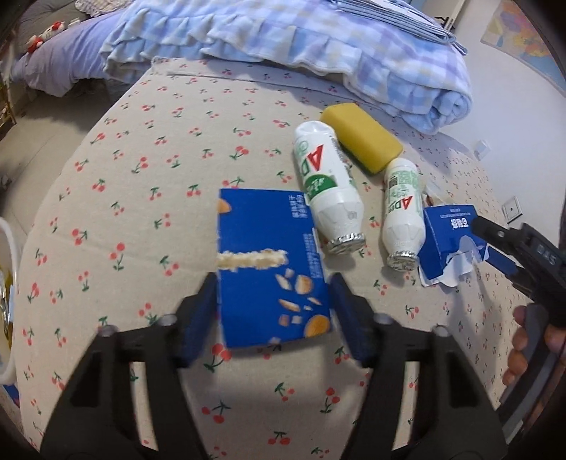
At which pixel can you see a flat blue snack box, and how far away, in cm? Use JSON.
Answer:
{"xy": [269, 262], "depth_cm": 11.5}

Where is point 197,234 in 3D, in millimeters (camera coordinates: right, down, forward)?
(-50, 8, 136)

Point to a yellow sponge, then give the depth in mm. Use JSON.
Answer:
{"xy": [361, 138], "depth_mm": 190}

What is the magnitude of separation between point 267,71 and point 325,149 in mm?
194

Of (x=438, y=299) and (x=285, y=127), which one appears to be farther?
(x=285, y=127)

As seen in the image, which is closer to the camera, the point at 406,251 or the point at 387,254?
the point at 406,251

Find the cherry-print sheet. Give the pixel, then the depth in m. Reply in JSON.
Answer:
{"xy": [142, 212], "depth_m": 0.133}

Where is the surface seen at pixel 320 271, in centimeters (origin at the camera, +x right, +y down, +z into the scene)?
(2.6, 2.7, 11.9)

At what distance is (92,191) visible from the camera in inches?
5.06

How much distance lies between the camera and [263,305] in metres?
0.103

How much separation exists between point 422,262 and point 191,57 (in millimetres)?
395

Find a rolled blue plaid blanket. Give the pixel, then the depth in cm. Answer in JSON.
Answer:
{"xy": [318, 46], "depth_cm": 20.0}

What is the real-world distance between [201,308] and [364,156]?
0.192 m

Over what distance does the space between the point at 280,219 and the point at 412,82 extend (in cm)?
27.8

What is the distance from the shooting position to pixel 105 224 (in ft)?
0.397

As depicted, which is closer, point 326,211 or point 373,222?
point 326,211

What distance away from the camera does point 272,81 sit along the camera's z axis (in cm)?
25.4

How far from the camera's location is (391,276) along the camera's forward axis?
0.155 meters

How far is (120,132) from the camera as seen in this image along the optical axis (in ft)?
0.535

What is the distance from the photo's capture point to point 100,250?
0.112 meters

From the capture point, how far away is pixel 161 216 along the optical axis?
13.6 centimetres
